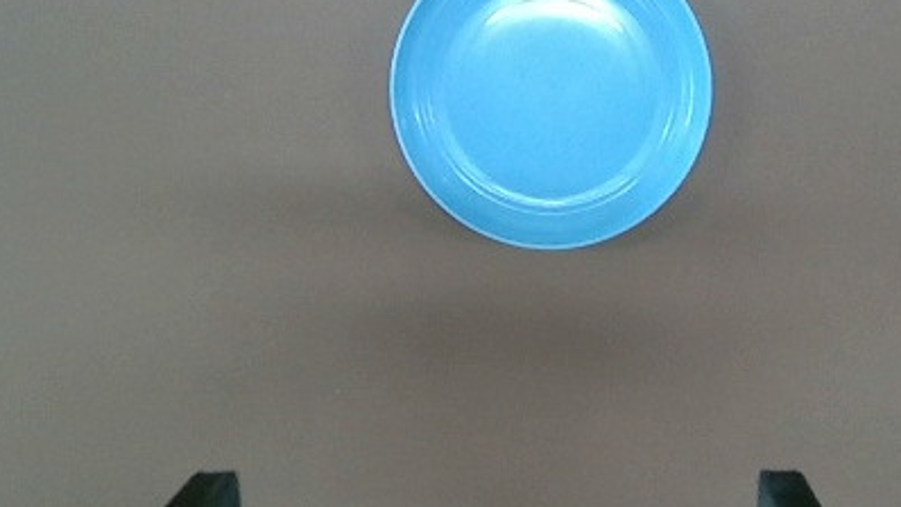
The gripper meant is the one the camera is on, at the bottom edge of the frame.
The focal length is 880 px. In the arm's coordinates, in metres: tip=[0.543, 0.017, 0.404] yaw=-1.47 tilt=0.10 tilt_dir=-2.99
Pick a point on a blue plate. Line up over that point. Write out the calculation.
Blue plate: pixel (553, 64)
Going straight down, the gripper lands at: (537, 135)
Offset right in the image ≈ 0.011 m
Offset up in the image ≈ 0.045 m
Image right, in the arm's axes = (cos(yaw), sin(yaw)) = (cos(-1.47), sin(-1.47)) = (0.101, -0.995)
Image up, in the arm's axes = (-sin(yaw), cos(yaw)) = (0.995, 0.101)
Move = offset right * image right + offset up * image up = 0.011 * (0.101, -0.995) + 0.045 * (0.995, 0.101) = (0.046, -0.006) m
Goal = tip + move = (0.543, 0.017) + (0.046, -0.006) = (0.589, 0.011) m
Distance to move = sqrt(0.046^2 + (-0.006)^2) = 0.046 m
Lined up before moving (within 0.02 m)? 0.046 >= 0.02, so no
